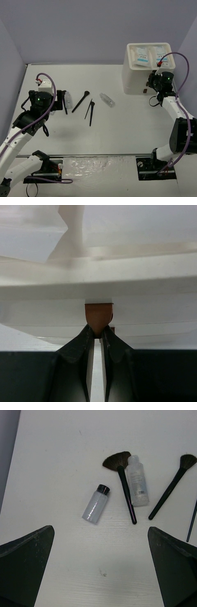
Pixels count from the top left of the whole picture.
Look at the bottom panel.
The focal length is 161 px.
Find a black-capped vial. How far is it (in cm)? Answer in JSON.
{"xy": [95, 503], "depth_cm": 36.4}
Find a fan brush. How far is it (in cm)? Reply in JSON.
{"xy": [124, 481], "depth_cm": 39.0}
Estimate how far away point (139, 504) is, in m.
0.368
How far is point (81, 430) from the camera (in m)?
0.447
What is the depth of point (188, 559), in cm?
7.7
